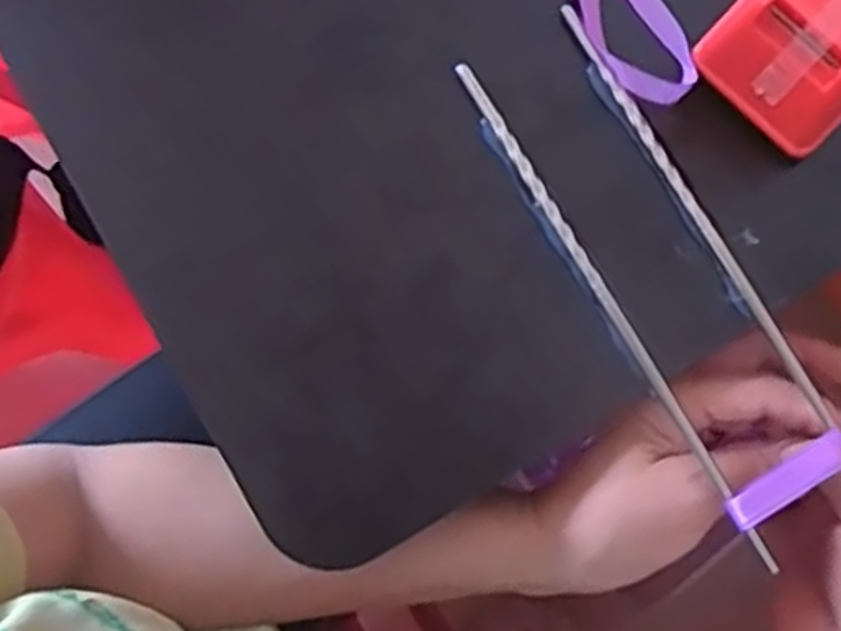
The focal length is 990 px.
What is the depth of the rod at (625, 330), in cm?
37.8
